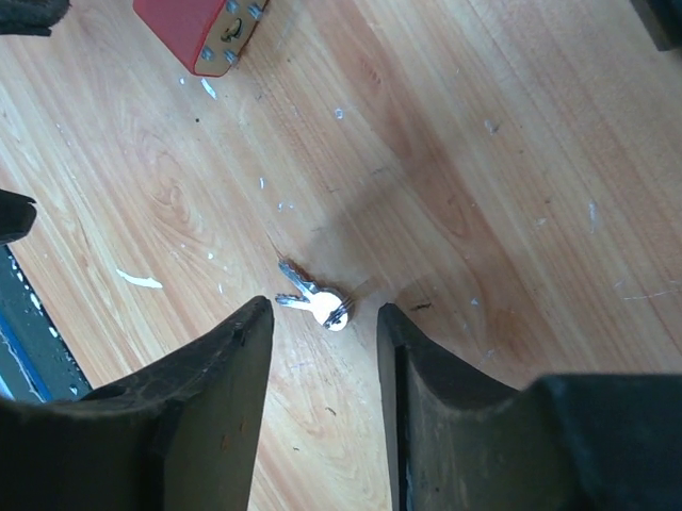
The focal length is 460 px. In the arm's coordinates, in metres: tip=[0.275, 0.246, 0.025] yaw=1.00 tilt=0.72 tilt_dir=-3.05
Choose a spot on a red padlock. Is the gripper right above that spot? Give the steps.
Red padlock: at (203, 27)
Spot straight below the gripper: (339, 295)
Offset right in the image ≈ -0.032 m
Offset up in the image ≈ 0.085 m
Image right, in the arm's axes = (cos(yaw), sin(yaw)) = (cos(1.00), sin(1.00)) = (0.540, 0.841)
Image up, in the arm's axes = (-sin(yaw), cos(yaw)) = (-0.841, 0.540)
Move = offset right · image right + offset up · image up = -0.032 · (0.540, 0.841) + 0.085 · (-0.841, 0.540) = (-0.089, 0.019) m
New position = tip + move = (0.275, 0.246) + (-0.089, 0.019) = (0.186, 0.265) m
Distance to move = √((-0.089)² + 0.019²) = 0.091 m
Lined up (within 0.02 m)? 0.091 ≥ 0.02, so no
